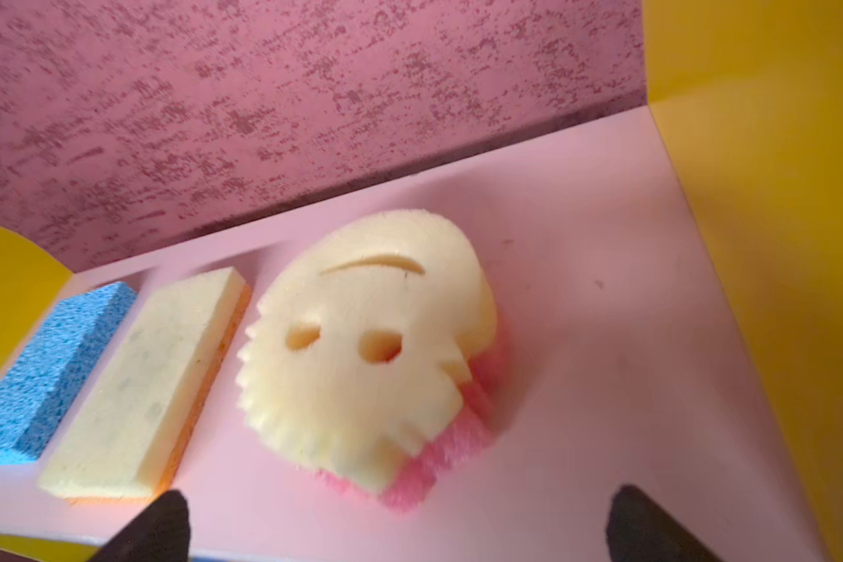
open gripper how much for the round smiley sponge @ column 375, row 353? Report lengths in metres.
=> 0.089 m
